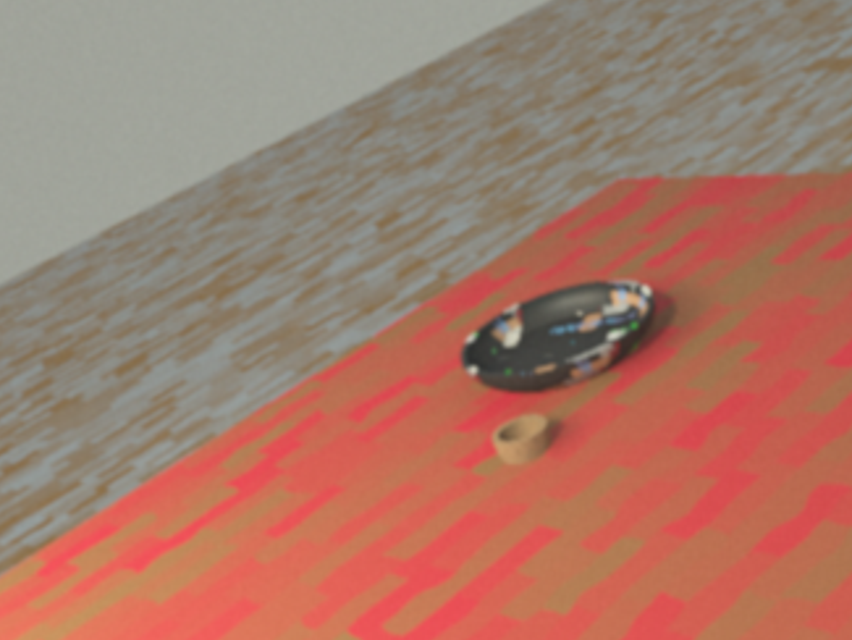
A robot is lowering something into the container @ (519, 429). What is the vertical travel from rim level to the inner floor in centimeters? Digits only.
1
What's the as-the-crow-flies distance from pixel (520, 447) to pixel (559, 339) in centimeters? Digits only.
14
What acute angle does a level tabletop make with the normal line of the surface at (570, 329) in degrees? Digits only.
89
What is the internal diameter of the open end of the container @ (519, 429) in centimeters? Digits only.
2
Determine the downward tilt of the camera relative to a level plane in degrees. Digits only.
19
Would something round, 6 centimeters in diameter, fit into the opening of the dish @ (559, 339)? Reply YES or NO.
YES
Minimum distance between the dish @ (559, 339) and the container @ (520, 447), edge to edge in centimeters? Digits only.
4
